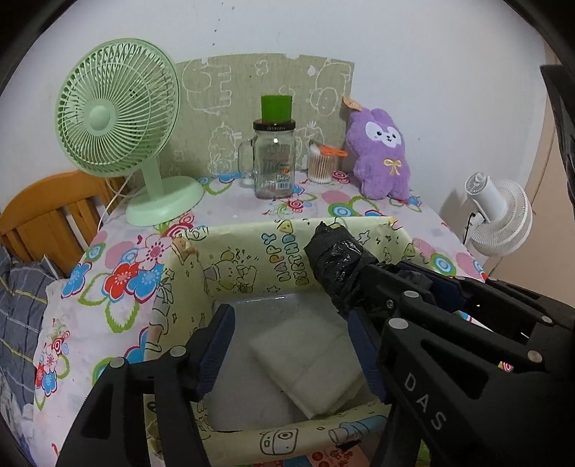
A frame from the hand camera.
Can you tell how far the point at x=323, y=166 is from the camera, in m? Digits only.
0.435
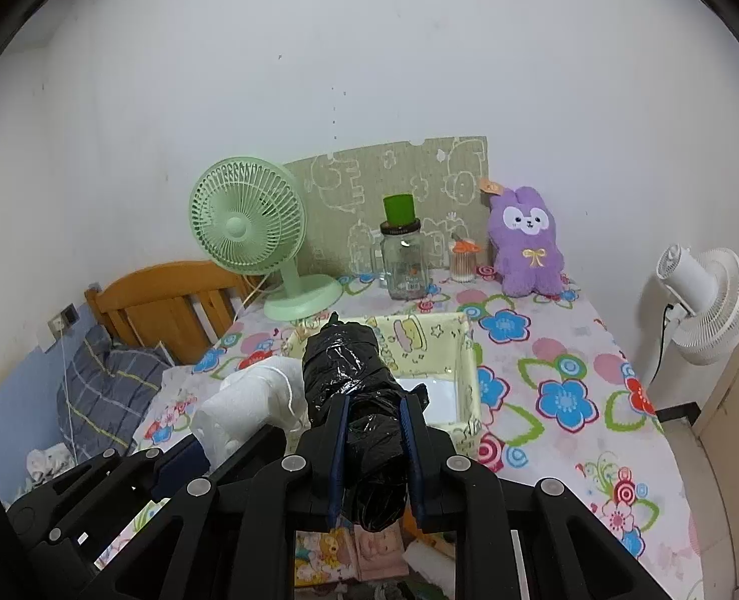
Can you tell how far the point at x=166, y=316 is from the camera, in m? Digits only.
0.881
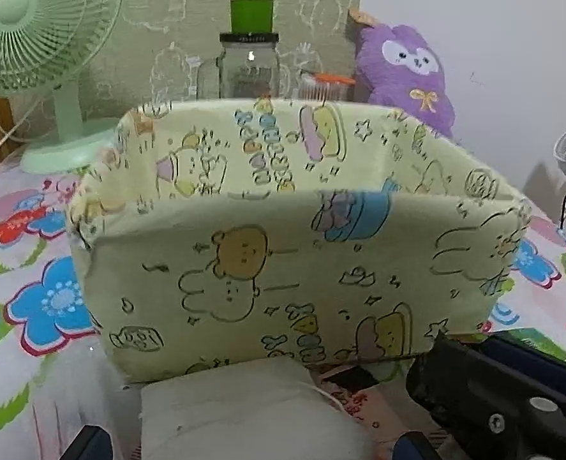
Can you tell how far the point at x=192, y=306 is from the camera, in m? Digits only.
0.147
